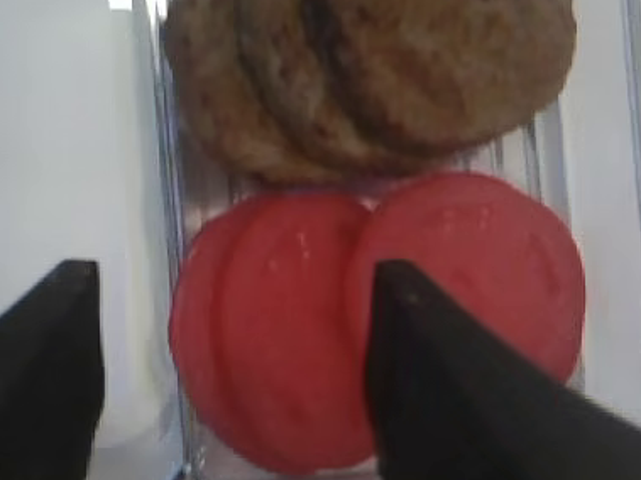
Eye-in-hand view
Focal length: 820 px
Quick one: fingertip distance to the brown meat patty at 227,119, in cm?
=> Roughly 10.6 cm
